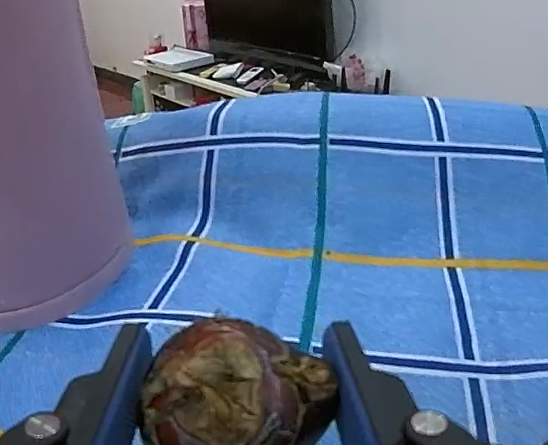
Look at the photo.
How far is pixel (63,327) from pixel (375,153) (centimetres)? Measured point to point, pixel (63,327) and pixel (375,153) are 21.6 centimeters apart.
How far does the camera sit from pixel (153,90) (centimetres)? Pixel (153,90) is at a depth of 232.0 centimeters.
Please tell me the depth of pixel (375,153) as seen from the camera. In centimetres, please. The camera is separated from pixel (375,153) by 29.9 centimeters.
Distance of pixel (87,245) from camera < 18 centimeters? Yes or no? No.
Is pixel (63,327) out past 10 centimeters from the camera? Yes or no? Yes.
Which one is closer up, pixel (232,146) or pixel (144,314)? From the camera's viewpoint, the closer of pixel (232,146) and pixel (144,314) is pixel (144,314).
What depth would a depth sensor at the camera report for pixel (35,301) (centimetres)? From the viewpoint of this photo, pixel (35,301) is 22.3 centimeters away.
